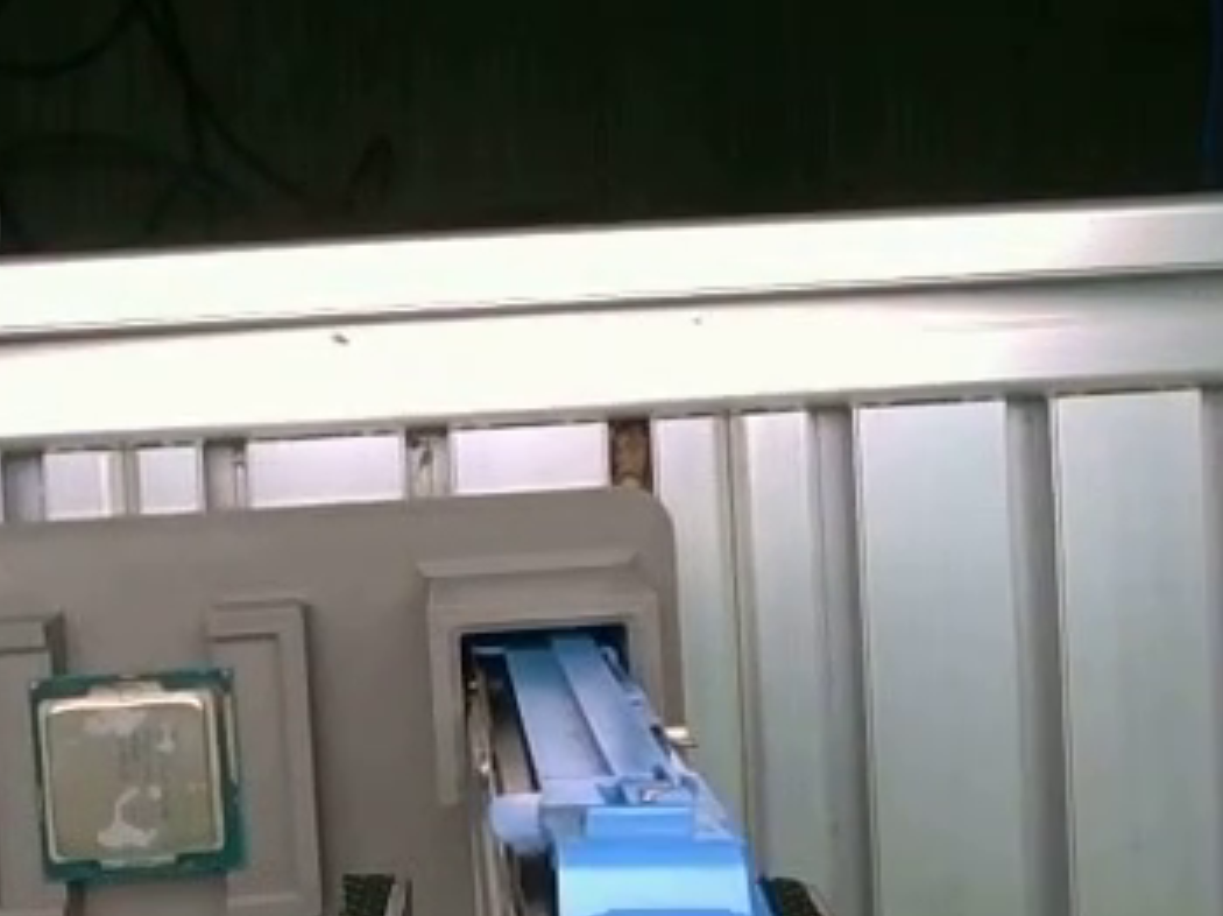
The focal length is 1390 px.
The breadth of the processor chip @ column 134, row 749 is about 3.5 cm.
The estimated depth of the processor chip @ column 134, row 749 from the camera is 25.3 cm.
